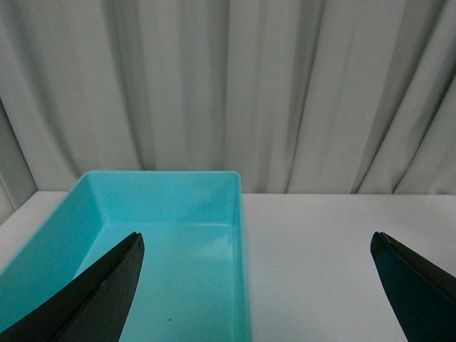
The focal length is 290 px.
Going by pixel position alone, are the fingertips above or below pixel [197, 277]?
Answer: above
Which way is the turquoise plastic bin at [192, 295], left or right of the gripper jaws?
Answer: left
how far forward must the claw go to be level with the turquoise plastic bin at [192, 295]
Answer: 0.167 meters
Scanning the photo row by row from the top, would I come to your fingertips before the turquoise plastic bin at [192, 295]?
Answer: yes
